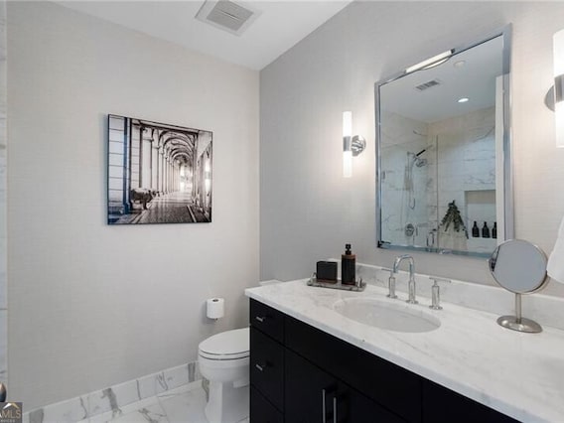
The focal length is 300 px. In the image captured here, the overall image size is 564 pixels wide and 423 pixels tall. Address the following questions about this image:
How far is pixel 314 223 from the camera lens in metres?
2.05

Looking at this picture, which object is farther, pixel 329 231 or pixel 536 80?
pixel 329 231

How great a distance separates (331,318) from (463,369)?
0.47m

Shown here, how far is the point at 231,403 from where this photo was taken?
6.02ft

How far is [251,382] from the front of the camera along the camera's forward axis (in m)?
1.57

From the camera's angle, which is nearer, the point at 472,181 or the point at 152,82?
the point at 472,181

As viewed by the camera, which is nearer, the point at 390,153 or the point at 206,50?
the point at 390,153

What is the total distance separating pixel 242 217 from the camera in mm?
2519

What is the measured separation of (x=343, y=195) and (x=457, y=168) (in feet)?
2.18

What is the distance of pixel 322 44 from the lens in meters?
2.00

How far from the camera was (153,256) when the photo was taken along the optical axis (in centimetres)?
210

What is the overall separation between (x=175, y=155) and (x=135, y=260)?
0.79 m

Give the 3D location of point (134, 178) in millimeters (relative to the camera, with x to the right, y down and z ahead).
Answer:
(-991, -223, 2002)

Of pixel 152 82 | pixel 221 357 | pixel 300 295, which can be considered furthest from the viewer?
pixel 152 82

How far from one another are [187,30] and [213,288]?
187 cm

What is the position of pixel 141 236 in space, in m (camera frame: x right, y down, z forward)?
(-0.97, 0.17, 2.06)

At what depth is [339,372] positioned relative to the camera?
3.43ft

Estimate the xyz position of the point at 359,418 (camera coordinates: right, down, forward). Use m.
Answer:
(0.25, 0.67, 0.97)

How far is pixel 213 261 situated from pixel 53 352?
3.65 ft

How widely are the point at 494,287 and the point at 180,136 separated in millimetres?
2049

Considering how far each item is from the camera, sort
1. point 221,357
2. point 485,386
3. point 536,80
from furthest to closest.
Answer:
point 221,357, point 536,80, point 485,386

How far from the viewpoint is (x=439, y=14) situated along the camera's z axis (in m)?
1.39

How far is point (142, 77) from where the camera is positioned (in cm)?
206
